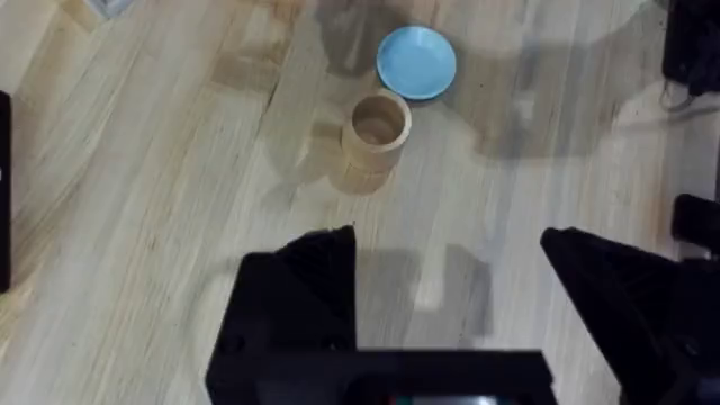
Q: Let me know the depth of the surface at (159,379). Give it in inches. Reply in plain English.
A: The camera is 13.3 inches from the surface at (159,379).
Q: Please determine how far apart the surface at (601,34) and the surface at (159,379) are. Give it in inches. Reply in plain English.
A: Looks like 21.5 inches.
Q: how about the surface at (714,305), is it farther than 3 inches from the camera
A: yes
Q: distance from camera to the surface at (253,57) (inches)? Reply in plain English.
A: Roughly 16.0 inches from the viewpoint.
Q: How far is the surface at (601,34) from where the picture was taken (inches)? Reply in plain English.
A: It's about 17.3 inches away.
